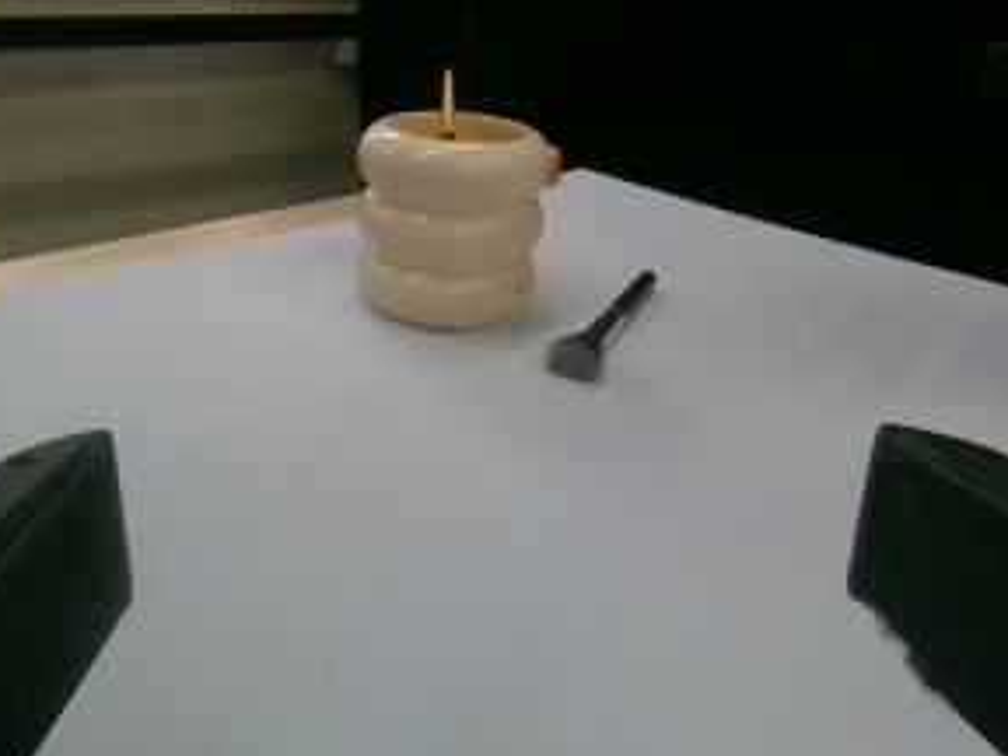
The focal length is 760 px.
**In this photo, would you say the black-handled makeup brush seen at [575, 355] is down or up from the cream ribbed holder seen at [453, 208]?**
down

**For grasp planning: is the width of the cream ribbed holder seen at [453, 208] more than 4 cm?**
yes

